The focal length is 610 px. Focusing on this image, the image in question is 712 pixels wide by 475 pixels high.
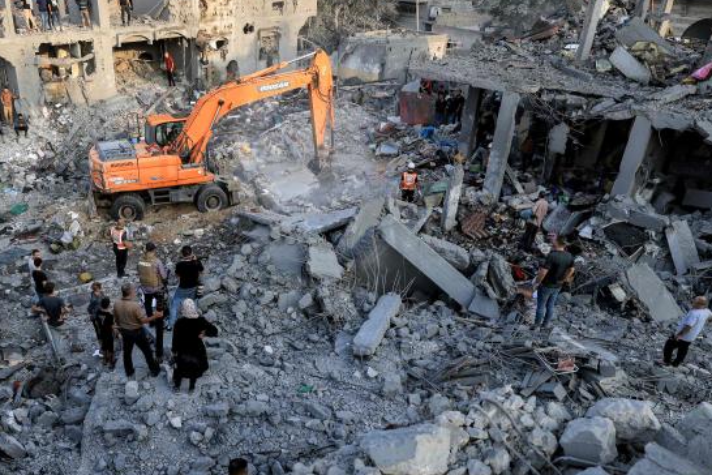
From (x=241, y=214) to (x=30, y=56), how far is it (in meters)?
10.5

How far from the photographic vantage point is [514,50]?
1867 cm

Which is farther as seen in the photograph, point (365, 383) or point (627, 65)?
point (627, 65)

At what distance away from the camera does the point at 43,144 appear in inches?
642

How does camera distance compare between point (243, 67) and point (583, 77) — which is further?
point (243, 67)

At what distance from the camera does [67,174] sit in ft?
47.8

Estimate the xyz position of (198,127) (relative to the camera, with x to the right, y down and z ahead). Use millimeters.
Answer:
(-3292, -2287, 12361)

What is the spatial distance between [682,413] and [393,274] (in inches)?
185

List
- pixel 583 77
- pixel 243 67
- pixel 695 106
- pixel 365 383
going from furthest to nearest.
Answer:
pixel 243 67 > pixel 583 77 > pixel 695 106 > pixel 365 383

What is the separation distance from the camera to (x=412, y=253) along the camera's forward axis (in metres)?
9.34

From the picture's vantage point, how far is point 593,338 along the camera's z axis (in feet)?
27.5

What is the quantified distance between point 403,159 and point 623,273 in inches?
286

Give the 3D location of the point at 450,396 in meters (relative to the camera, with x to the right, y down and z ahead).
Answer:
(0.92, 1.60, 6.24)

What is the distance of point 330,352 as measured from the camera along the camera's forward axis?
7551 mm

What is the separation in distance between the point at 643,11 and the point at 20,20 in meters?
18.6

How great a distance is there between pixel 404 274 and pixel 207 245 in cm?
410

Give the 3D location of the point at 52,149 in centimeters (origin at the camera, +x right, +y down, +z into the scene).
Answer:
(-857, -249, 1628)

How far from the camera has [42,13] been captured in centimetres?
1849

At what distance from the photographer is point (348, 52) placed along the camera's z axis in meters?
26.0

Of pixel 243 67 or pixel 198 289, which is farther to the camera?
pixel 243 67

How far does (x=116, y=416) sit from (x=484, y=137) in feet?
43.4

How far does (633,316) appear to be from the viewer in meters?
9.70

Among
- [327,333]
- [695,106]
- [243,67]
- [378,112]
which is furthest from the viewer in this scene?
[243,67]
